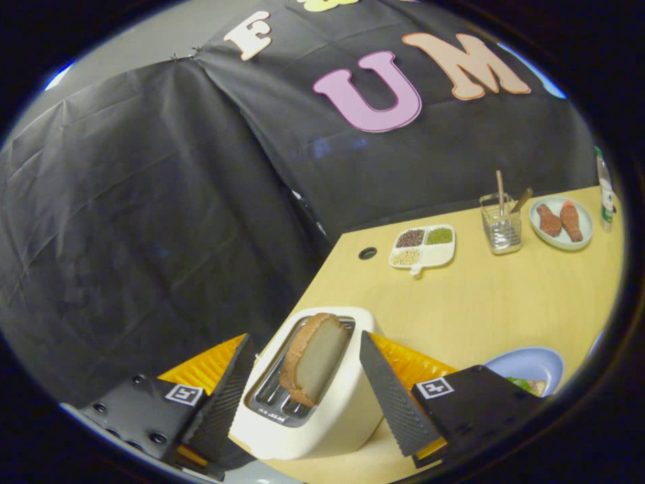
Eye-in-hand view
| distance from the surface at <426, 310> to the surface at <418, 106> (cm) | 67 |
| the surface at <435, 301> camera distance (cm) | 38 |
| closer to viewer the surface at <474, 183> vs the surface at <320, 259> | surface at <474, 183> |
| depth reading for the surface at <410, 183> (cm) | 72 |
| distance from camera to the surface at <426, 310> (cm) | 37 |
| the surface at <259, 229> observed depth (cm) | 85 |
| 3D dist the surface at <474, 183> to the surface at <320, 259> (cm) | 76 |
